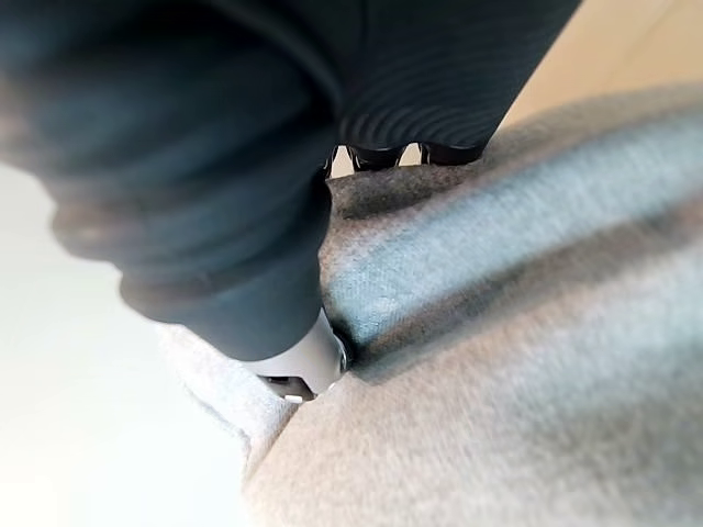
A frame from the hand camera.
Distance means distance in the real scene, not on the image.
Measured point to point, pixel [503, 385] and pixel [476, 103] are 7 cm apart.
The estimated depth of pixel [503, 385] from the camera is 9 cm.
The distance of pixel [408, 112] from pixel [662, 434] is about 8 cm.
Pixel [650, 421] and pixel [645, 135] are 8 cm apart.
In this image, the depth of pixel [632, 389] is roughly 7 cm.
The depth at pixel [662, 434] is 7 cm.
In this image, the depth of pixel [476, 103] is roughly 7 cm.
Looking through the camera, pixel [650, 421] is about 7 cm away.
